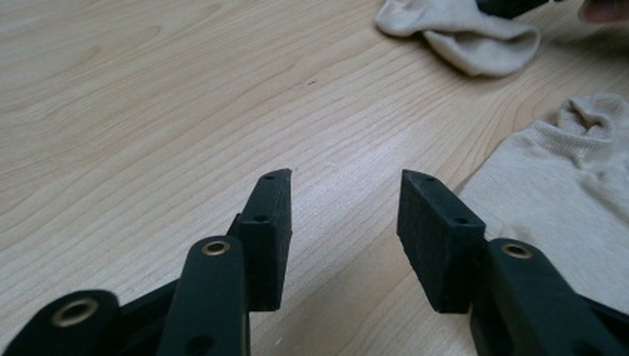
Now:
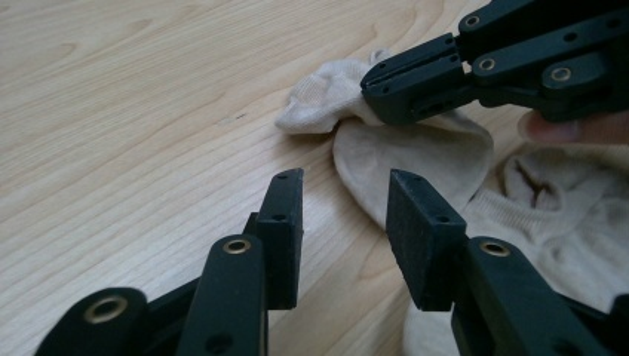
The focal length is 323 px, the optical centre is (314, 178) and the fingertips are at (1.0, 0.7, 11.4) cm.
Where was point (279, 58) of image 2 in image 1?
[340, 33]
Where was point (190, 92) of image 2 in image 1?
[264, 63]
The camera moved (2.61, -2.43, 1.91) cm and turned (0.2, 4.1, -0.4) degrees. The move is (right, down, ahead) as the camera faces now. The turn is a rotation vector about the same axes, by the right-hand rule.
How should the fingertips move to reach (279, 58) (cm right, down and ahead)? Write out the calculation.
Same point in image 1: (340, 33)
Lens distortion: small
Without the rotation = (340, 33) rotated by (-0.2, -4.1, 0.4) degrees = (318, 35)
Parallax in x = 318 - 279 = 39 px
Pixels from centre = 318 - 314 = 4 px
Depth = (focal length · move right - pixels from centre · move ahead) / parallax = (323 · 2.61 - 4 · 1.91) / 39 = (843.03 - 7.64) / 39 = 835.39 / 39 = 21.4 cm
Right of the camera = (x - centre x) · depth / focal length = (279 - 314) · 21.4 / 323 = -2.3 cm
Down from the camera = (y - centre y) · depth / focal length = (58 - 178) · 21.4 / 323 = -8.0 cm
From the fingertips = (right, down, depth) - fingertips = (-2.3, -8.0, 21.4) - (1.0, 0.7, 11.4) = (-3.3, -8.7, 10.0) cm
Would closing now pinch that exact spot? no
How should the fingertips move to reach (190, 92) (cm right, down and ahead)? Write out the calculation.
Same point in image 1: (264, 63)
Lens distortion: small
Without the rotation = (264, 63) rotated by (-0.2, -4.1, 0.4) degrees = (241, 62)
Parallax in x = 241 - 190 = 51 px
Pixels from centre = 241 - 314 = -73 px
Depth = (focal length · move right - pixels from centre · move ahead) / parallax = (323 · 2.61 - (-73) · 1.91) / 51 = (843.03 - (-139.43)) / 51 = 982.46 / 51 = 19.3 cm
Right of the camera = (x - centre x) · depth / focal length = (190 - 314) · 19.3 / 323 = -7.4 cm
Down from the camera = (y - centre y) · depth / focal length = (92 - 178) · 19.3 / 323 = -5.1 cm
From the fingertips = (right, down, depth) - fingertips = (-7.4, -5.1, 19.3) - (1.0, 0.7, 11.4) = (-8.4, -5.8, 7.9) cm
Would closing now pinch that exact spot? no
